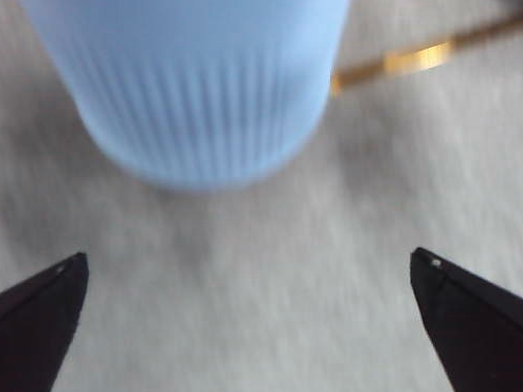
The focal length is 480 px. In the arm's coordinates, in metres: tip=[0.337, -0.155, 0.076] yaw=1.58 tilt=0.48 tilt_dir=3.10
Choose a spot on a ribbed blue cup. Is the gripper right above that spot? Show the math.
Ribbed blue cup: at (188, 41)
Spot straight below the gripper: (246, 253)
Error right in the image: about -0.013 m
Error up in the image: about 0.046 m
Image right, in the arm's axes = (cos(yaw), sin(yaw)) = (cos(1.58), sin(1.58)) = (-0.009, 1.000)
Image up, in the arm's axes = (-sin(yaw), cos(yaw)) = (-1.000, -0.009)
Move = error right * image right + error up * image up = -0.013 * (-0.009, 1.000) + 0.046 * (-1.000, -0.009) = (-0.046, -0.013) m
Target = tip + move = (0.337, -0.155) + (-0.046, -0.013) = (0.291, -0.168) m
Length of the move = sqrt((-0.046)^2 + (-0.013)^2) = 0.048 m
Lined up (within 0.02 m)? 0.048 >= 0.02, so no
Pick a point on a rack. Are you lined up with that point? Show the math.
Rack: at (417, 58)
Spot straight below the gripper: (246, 253)
Error right in the image: about 0.073 m
Error up in the image: about 0.081 m
Image right, in the arm's axes = (cos(yaw), sin(yaw)) = (cos(1.58), sin(1.58)) = (-0.009, 1.000)
Image up, in the arm's axes = (-sin(yaw), cos(yaw)) = (-1.000, -0.009)
Move = error right * image right + error up * image up = 0.073 * (-0.009, 1.000) + 0.081 * (-1.000, -0.009) = (-0.082, 0.072) m
Target = tip + move = (0.337, -0.155) + (-0.082, 0.072) = (0.255, -0.083) m
Length of the move = sqrt((-0.082)^2 + 0.072^2) = 0.109 m
Lined up (within 0.02 m)? 0.109 >= 0.02, so no
